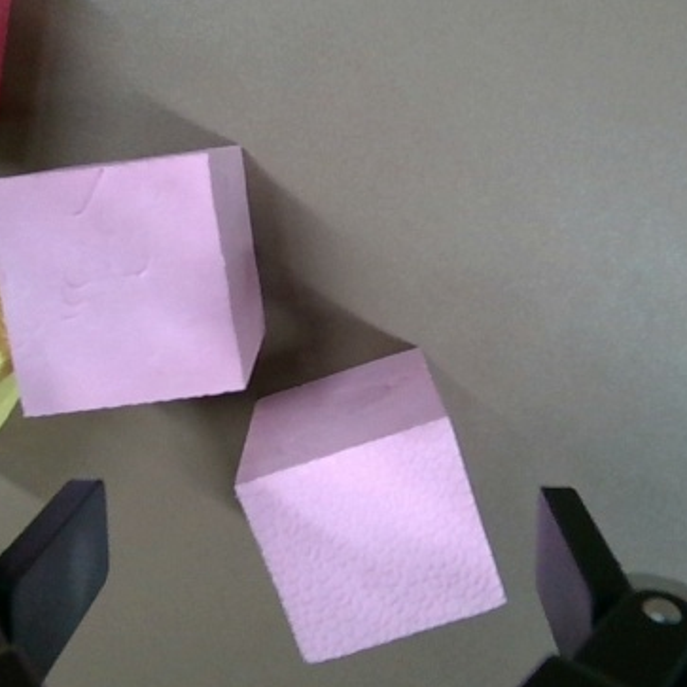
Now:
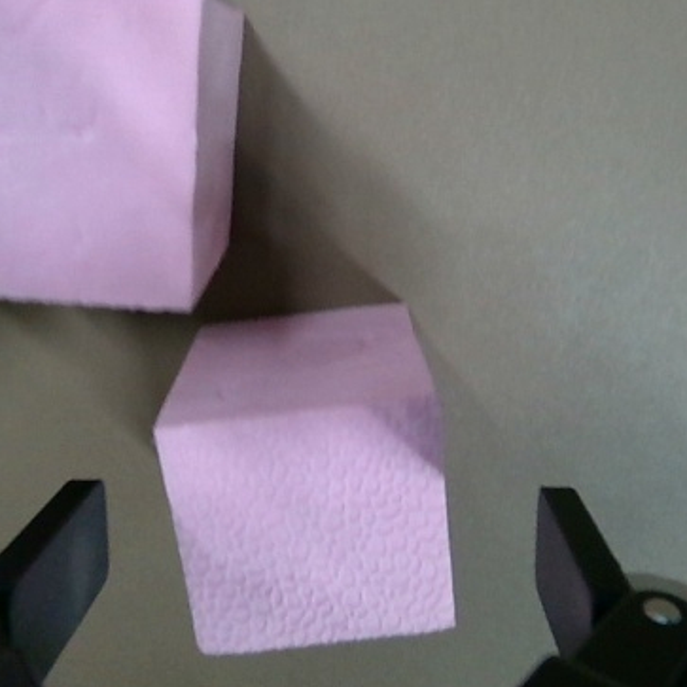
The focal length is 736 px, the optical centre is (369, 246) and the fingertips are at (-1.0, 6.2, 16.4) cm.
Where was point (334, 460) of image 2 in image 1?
[378, 484]
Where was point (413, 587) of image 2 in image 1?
[464, 576]
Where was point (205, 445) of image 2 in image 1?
[276, 492]
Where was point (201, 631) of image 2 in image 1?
[303, 644]
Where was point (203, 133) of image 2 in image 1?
[228, 255]
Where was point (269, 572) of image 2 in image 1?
[347, 585]
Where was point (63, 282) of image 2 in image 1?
[145, 387]
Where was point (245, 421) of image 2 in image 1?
[303, 467]
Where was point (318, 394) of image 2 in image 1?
[358, 435]
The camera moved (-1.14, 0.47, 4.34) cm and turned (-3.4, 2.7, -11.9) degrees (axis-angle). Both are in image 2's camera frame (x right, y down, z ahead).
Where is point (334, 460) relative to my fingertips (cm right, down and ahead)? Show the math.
Same point in image 1: (378, 484)
Lens distortion: small
Without the rotation = (378, 484) rotated by (3.4, -2.7, 11.9) degrees = (300, 431)
Parallax in x = 300 - 334 = -34 px
Pixels from centre = 300 - 369 = -69 px
Depth = (focal length * move right - pixels from centre * move ahead) / parallax = (736 * (-1.14) - (-69) * 4.34) / (-34) = (-839.04 - (-299.46)) / (-34) = -539.58 / (-34) = 15.9 cm
Right of the camera = (x - centre x) * depth / focal length = (334 - 369) * 15.9 / 736 = -0.8 cm
Down from the camera = (y - centre y) * depth / focal length = (460 - 246) * 15.9 / 736 = 4.6 cm
From the fingertips = (right, down, depth) - fingertips = (-0.8, 4.6, 15.9) - (-1.0, 6.2, 16.4) = (0.2, -1.6, -0.5) cm
Between the fingers? maybe
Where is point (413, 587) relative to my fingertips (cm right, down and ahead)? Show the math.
Same point in image 1: (464, 576)
Lens distortion: small
Without the rotation = (464, 576) rotated by (3.4, -2.7, 11.9) degrees = (364, 533)
Parallax in y = 533 - 587 = -54 px
Pixels from centre = 533 - 246 = 287 px
Depth = (focal length * move down - pixels from centre * move ahead) / parallax = (736 * 0.47 - 287 * 4.34) / (-54) = (345.92 - 1245.58) / (-54) = -899.66 / (-54) = 16.7 cm
Right of the camera = (x - centre x) * depth / focal length = (413 - 369) * 16.7 / 736 = 1.0 cm
Down from the camera = (y - centre y) * depth / focal length = (587 - 246) * 16.7 / 736 = 7.7 cm
From the fingertips = (right, down, depth) - fingertips = (1.0, 7.7, 16.7) - (-1.0, 6.2, 16.4) = (2.0, 1.5, 0.3) cm
Between the fingers? maybe
